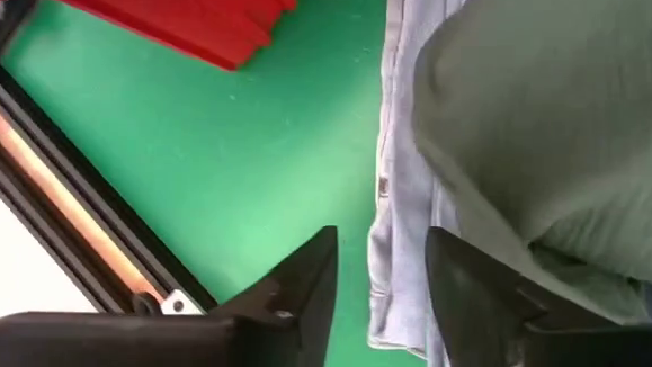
Q: How much distance separates the camera from point column 400, row 14? Tell me briefly.
A: Depth: 237 mm.
Q: the depth at point column 294, row 178? Answer in a sentence.
A: That's 283 mm.
Q: Is point column 216, row 285 nearer to the point the photo was taken from than point column 224, row 23?
A: No.
Q: How far do you reckon point column 35, row 154 is from point column 216, row 285? Tell me briefly.
A: Around 197 mm, point to point.
Q: i need the depth for point column 483, row 97
Tell me briefly.
A: 195 mm.
Q: Estimate the camera's range to point column 35, row 154. Tell me briefly.
A: Somewhere near 322 mm.
Q: what depth is point column 648, row 223 at
Tell me briefly.
A: Roughly 166 mm.
